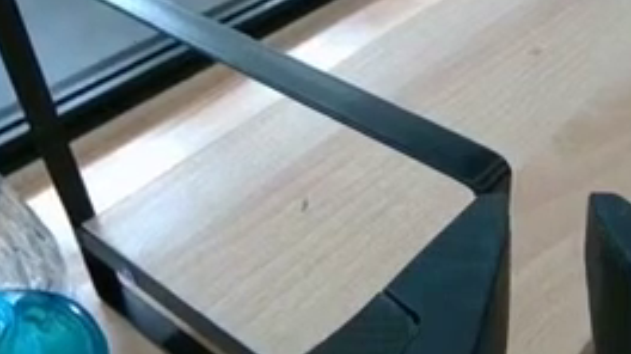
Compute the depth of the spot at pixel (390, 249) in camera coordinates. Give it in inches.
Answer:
The depth is 12.5 inches.
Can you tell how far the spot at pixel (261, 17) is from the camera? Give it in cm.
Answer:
53.6 centimeters, roughly.
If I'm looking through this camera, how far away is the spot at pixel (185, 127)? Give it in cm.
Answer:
Close to 46.3 centimeters.
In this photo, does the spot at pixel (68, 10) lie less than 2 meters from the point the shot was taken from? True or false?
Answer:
False
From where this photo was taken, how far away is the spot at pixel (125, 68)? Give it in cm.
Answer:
Around 49.5 centimeters.
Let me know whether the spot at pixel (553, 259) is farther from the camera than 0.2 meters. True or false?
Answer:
True
